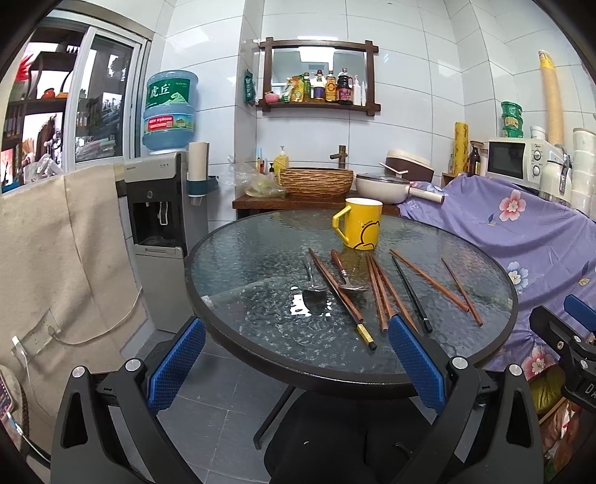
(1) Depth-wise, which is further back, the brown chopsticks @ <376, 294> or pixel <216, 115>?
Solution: pixel <216, 115>
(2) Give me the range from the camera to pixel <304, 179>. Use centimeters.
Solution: 103.2
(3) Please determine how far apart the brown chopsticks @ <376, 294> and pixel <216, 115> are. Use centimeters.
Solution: 110.4
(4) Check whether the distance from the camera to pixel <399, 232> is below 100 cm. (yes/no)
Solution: Yes
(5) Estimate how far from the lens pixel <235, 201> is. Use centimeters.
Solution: 106.7
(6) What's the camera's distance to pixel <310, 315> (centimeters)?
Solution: 29.2
